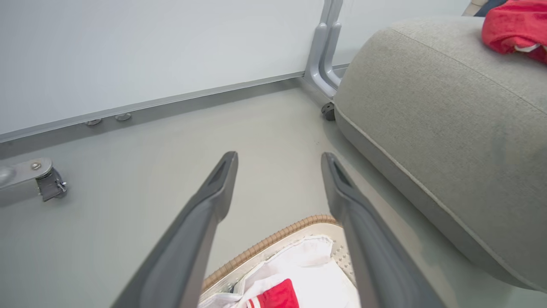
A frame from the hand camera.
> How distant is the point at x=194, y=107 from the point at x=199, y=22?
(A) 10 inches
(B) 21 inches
(A)
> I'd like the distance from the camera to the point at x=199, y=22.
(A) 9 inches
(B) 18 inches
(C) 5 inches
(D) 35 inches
(B)
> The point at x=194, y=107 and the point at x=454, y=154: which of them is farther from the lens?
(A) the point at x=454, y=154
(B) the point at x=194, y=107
(B)
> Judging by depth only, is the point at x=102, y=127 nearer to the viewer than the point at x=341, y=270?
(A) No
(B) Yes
(A)
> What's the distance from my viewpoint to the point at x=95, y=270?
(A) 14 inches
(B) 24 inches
(A)
